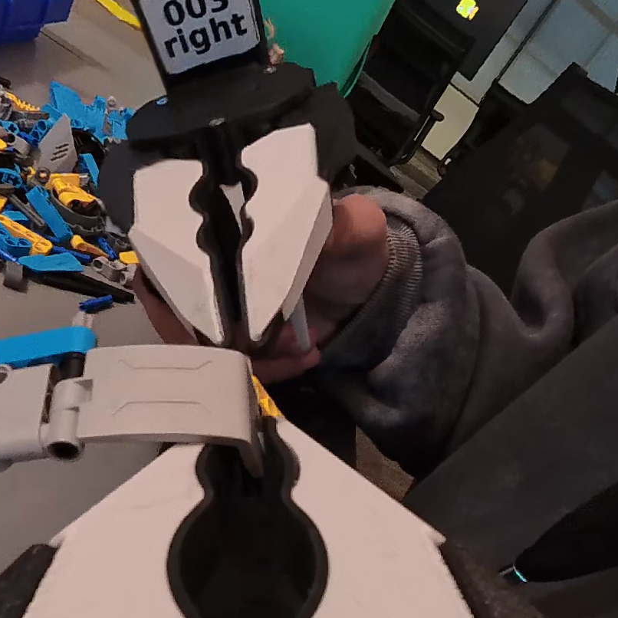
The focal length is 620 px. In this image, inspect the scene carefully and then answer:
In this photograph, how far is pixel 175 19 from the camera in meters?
0.261

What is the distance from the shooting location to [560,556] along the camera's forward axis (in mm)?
241

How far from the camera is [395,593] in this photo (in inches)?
3.11

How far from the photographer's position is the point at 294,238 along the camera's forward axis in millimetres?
183

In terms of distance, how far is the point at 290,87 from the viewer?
25.2 centimetres

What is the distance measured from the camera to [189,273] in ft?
0.569
